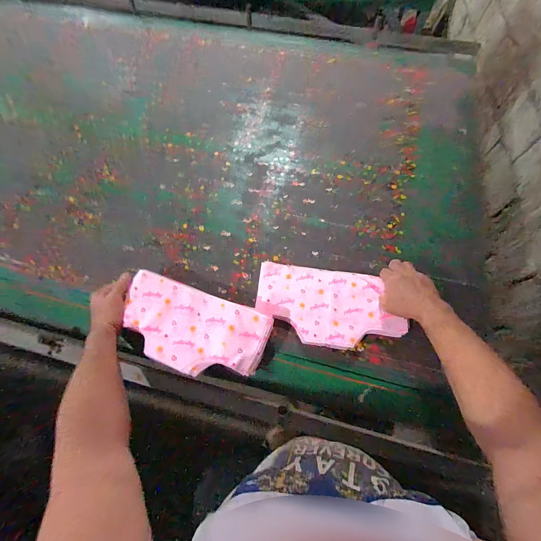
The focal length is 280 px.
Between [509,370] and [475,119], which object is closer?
[509,370]

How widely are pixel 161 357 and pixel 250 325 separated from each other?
0.179 meters

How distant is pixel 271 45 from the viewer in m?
1.037

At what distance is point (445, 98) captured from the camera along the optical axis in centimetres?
84.3

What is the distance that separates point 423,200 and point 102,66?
1.152 metres

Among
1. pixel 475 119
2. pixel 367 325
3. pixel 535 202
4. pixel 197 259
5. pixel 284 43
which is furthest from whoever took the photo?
pixel 535 202

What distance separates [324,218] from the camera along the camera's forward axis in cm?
72.7

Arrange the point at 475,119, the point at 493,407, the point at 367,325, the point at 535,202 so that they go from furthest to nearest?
1. the point at 535,202
2. the point at 475,119
3. the point at 367,325
4. the point at 493,407

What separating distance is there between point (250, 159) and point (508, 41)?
5.839ft

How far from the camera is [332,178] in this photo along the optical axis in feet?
2.538

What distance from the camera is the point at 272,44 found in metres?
1.046

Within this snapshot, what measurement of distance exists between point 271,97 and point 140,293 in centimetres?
74.7

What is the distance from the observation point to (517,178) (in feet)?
4.572

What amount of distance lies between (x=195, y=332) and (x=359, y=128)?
758mm

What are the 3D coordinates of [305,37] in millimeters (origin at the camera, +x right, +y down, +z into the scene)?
(137, -915, 1082)

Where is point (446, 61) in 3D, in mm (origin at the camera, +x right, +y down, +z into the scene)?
(564, -671, 886)

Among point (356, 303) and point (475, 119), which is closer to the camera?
point (356, 303)

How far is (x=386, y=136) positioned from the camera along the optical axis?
0.824m

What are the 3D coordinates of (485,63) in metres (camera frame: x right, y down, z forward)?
(1.242, -1.196, 1.593)

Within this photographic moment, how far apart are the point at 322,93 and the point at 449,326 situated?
2.652 ft

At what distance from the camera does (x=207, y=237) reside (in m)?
0.718

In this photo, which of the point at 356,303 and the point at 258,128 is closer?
the point at 356,303

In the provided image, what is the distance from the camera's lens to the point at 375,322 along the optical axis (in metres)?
0.601
